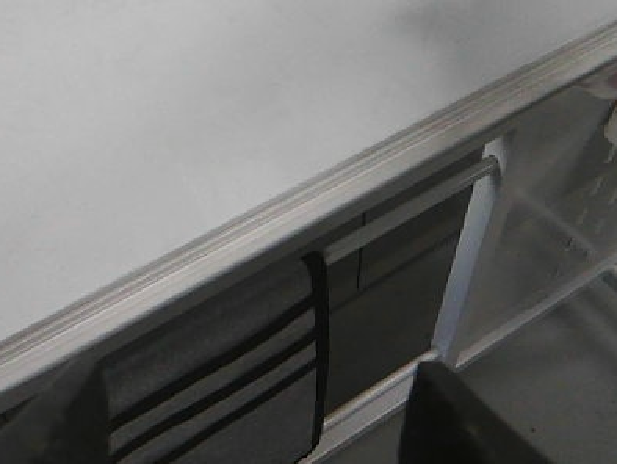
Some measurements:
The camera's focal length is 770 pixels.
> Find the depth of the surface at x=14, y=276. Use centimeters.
28.7
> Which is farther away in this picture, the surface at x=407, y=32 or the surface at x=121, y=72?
surface at x=407, y=32
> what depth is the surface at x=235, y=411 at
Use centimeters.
50.8
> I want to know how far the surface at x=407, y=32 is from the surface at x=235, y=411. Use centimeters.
28.0
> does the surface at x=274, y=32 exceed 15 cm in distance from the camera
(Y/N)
Y
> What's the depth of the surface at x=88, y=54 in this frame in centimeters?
27.7
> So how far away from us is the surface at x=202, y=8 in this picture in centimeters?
29.3
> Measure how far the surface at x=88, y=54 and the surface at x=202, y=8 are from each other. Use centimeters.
4.8
